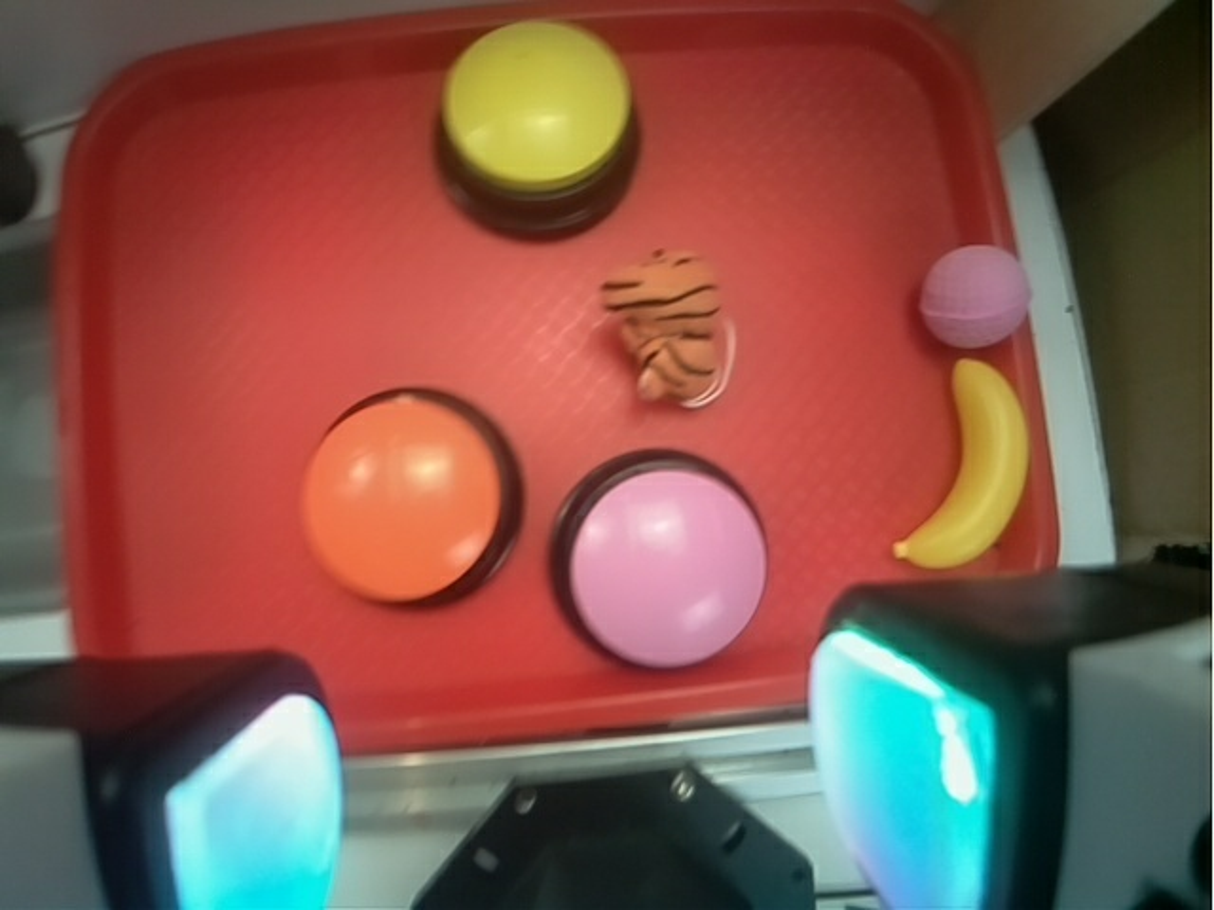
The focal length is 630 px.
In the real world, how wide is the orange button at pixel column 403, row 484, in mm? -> 75 mm
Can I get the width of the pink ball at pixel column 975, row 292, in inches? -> 1.6 in
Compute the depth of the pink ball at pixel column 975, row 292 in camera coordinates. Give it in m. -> 0.234 m
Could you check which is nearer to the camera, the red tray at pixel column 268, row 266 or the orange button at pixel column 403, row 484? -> the orange button
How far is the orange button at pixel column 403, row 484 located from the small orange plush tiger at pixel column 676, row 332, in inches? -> 4.5 in
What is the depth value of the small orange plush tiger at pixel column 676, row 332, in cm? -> 23.0 cm
